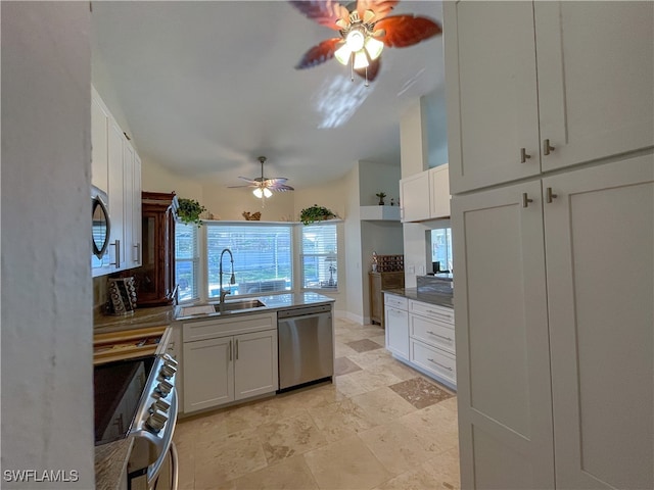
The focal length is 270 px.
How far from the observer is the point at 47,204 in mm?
318

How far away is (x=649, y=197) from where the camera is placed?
67 centimetres

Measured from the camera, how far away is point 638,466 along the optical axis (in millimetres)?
693

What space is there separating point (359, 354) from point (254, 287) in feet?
10.1

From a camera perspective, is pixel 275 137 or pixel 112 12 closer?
pixel 112 12

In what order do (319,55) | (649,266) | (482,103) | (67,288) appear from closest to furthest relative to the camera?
(67,288) → (649,266) → (482,103) → (319,55)

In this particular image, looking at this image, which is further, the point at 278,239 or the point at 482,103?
the point at 278,239

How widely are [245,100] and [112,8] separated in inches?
51.5

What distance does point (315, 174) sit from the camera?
5.50m

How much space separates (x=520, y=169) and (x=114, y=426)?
1.55 metres

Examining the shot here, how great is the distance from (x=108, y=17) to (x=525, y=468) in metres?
3.47

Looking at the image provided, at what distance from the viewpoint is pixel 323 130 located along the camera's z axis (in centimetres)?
399

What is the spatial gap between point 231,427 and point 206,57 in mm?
3217

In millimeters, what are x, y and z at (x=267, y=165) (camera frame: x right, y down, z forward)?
(-1071, -1419, 4863)

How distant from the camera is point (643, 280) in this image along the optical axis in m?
0.68

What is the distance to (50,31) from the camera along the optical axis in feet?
1.07

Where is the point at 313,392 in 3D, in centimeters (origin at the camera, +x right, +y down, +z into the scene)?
(-14, 150, 277)

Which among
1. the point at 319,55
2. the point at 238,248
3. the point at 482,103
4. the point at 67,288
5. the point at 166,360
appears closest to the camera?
the point at 67,288

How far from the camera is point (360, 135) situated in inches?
169

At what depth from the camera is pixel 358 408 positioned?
8.11 feet

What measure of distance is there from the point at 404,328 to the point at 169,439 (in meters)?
2.77

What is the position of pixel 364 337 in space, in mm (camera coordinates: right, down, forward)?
(616, 1526, 4480)

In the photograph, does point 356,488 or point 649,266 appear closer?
point 649,266
